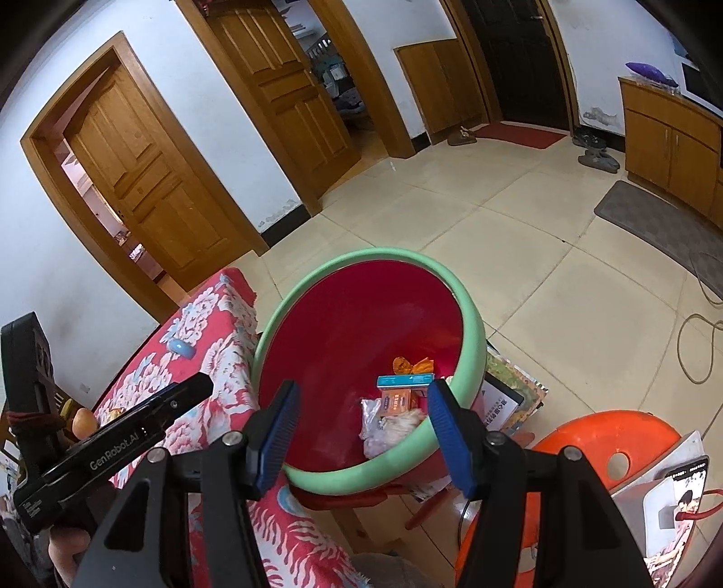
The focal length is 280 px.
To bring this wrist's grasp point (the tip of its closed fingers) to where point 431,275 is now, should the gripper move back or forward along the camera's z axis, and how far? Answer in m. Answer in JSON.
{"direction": "forward", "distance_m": 0.130}

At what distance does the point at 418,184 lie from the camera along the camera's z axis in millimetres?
1534

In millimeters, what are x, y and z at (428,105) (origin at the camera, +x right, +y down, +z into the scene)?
(511, -1639, 1687)

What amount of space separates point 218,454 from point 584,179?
1692 millimetres

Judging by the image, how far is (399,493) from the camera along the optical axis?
338 millimetres

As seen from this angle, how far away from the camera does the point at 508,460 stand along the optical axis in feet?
0.210

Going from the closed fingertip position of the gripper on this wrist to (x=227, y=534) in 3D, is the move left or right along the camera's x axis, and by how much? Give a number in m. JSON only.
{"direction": "left", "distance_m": 0.031}

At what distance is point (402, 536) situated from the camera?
0.494 metres

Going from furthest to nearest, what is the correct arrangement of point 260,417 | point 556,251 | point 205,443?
point 556,251 > point 205,443 > point 260,417

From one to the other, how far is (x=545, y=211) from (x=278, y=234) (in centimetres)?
159.3

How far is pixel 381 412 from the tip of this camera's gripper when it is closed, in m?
0.302

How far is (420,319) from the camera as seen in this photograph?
0.353 metres

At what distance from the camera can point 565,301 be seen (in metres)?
0.691

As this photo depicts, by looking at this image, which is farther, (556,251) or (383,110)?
(383,110)

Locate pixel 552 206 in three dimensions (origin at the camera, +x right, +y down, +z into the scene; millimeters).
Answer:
(850, -482, 962)

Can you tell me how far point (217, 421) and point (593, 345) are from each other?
84.9cm

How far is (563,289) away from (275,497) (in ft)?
3.043

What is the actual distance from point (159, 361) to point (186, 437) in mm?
198

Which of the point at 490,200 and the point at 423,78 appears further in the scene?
the point at 423,78

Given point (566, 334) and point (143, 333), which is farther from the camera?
point (143, 333)

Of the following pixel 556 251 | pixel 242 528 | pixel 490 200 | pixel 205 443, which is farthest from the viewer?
pixel 490 200

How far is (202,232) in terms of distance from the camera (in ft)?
5.707

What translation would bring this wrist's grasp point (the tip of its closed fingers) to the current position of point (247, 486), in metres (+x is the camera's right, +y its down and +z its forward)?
(-0.034, 0.012, -0.067)

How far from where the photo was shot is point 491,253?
0.950 metres

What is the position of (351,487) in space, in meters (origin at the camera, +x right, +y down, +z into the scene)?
(-0.007, 0.111, 0.154)

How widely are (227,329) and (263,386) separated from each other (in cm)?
8.1

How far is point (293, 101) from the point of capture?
1600 millimetres
